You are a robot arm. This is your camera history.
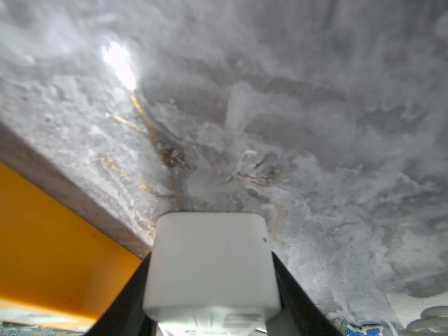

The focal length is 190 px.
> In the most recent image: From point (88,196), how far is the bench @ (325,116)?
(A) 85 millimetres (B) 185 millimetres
A
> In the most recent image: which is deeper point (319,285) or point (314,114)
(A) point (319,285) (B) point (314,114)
A
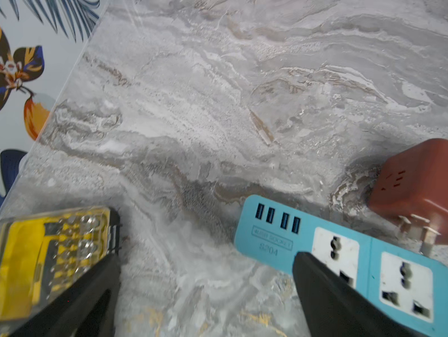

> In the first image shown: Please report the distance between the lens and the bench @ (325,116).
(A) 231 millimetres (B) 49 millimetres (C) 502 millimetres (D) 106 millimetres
B
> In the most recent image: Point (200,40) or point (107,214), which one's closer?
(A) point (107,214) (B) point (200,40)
A
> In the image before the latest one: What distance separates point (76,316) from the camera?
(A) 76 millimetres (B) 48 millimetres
A
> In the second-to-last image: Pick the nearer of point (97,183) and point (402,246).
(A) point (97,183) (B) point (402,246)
A
